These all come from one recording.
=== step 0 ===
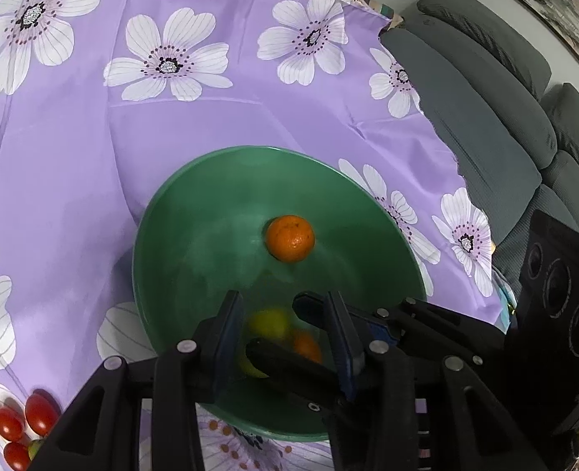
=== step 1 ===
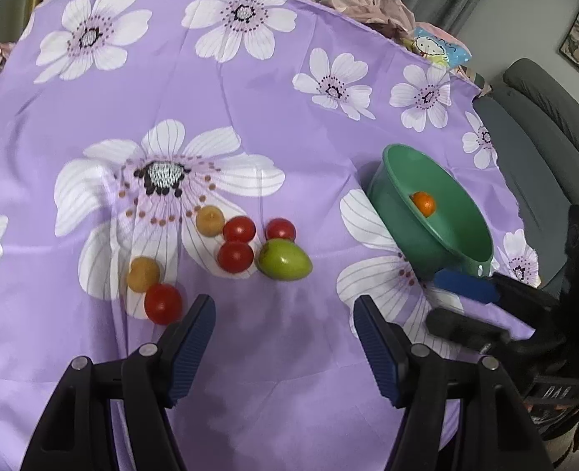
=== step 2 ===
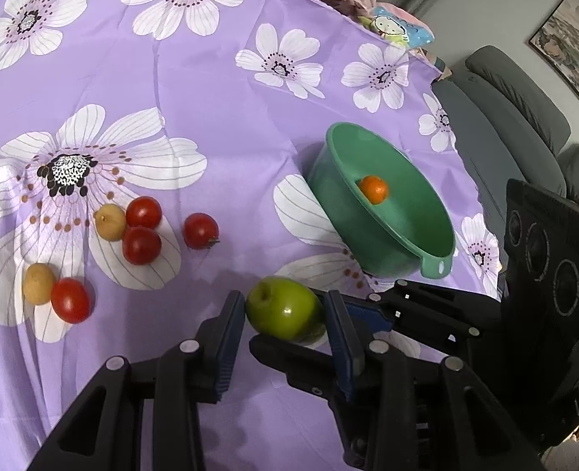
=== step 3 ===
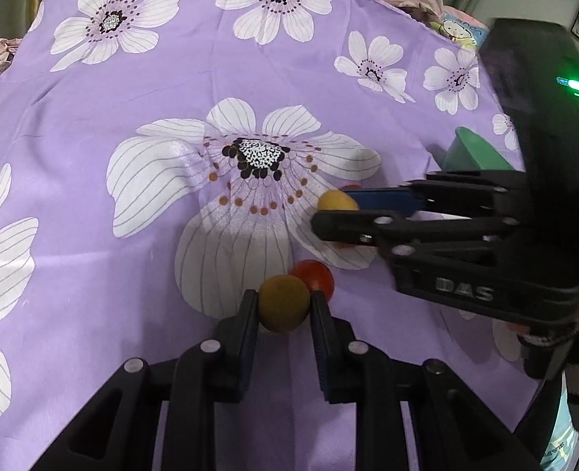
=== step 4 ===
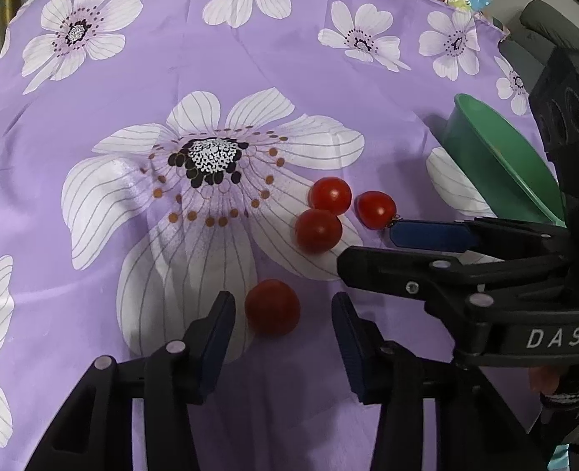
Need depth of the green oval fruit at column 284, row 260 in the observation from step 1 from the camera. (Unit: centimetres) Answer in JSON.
{"result_cm": 20.3}
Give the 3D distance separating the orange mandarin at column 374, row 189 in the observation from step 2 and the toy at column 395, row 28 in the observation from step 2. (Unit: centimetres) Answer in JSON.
{"result_cm": 59.3}
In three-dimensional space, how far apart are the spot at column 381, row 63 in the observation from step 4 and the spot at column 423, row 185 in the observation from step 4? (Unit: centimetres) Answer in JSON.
{"result_cm": 36.2}
